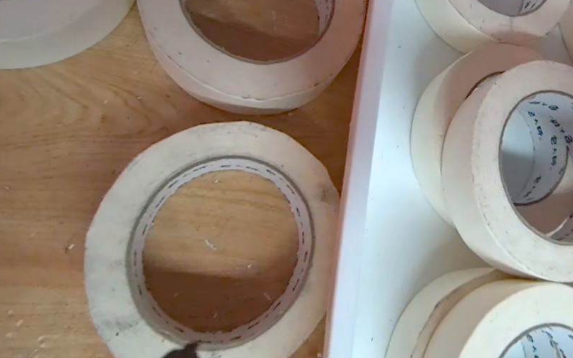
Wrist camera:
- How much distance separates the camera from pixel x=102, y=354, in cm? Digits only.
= 27.1
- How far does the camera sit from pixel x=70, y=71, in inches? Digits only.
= 11.1
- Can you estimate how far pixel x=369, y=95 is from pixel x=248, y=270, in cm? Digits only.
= 12.1
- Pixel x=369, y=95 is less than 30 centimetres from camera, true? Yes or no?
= Yes
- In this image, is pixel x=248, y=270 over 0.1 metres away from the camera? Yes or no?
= Yes
